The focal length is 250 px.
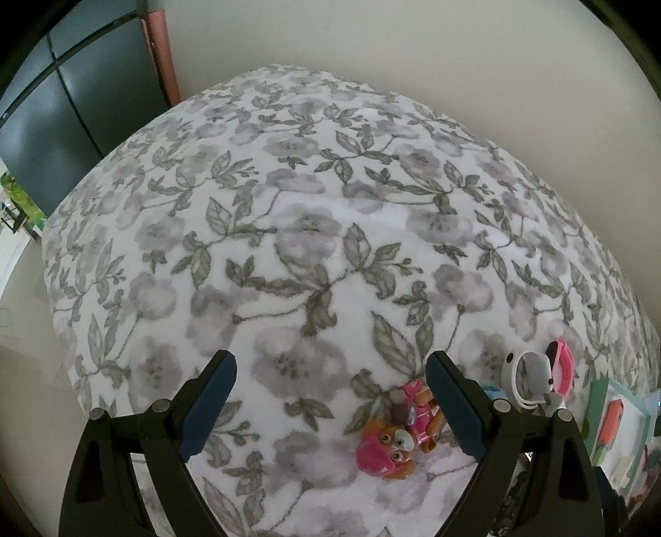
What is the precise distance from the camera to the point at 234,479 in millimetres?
143

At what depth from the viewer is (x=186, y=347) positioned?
7.32 inches

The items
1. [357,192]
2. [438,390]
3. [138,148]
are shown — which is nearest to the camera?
[438,390]

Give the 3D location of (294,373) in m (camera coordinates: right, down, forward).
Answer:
(-0.026, 0.068, 0.183)

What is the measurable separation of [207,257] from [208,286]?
32 millimetres

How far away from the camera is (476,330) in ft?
0.654

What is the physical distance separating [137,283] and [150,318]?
0.046 m

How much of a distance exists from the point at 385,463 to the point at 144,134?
2.029 ft

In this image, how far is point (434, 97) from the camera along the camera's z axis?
0.364m

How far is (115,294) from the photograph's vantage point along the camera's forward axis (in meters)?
0.202

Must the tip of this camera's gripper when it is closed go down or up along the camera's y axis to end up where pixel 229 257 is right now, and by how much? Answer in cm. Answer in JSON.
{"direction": "up", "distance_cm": 5.9}

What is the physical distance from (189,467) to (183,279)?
0.558 ft

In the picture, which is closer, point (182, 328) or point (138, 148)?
point (182, 328)

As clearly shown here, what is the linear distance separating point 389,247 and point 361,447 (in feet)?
0.560

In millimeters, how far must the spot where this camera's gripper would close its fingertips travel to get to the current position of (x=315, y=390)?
66

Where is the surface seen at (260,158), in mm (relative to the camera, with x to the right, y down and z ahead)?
(-87, -157, 284)

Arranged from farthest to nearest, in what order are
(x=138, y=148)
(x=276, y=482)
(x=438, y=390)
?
(x=138, y=148) > (x=276, y=482) > (x=438, y=390)

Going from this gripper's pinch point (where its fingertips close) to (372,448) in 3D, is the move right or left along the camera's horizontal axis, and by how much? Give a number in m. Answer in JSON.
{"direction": "right", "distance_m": 0.027}

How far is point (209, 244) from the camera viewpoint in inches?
8.98

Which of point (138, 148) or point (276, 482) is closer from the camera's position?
point (276, 482)

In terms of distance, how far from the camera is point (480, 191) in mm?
274

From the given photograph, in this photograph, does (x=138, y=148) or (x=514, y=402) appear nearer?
(x=514, y=402)

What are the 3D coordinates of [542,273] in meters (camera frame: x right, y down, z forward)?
(0.255, -0.012, 0.225)

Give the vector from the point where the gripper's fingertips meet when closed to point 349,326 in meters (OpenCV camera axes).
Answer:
(0.016, -0.001, 0.068)

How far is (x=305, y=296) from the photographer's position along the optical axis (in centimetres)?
20.9

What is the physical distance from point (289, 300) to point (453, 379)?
5.86 inches

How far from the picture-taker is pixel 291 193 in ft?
0.832
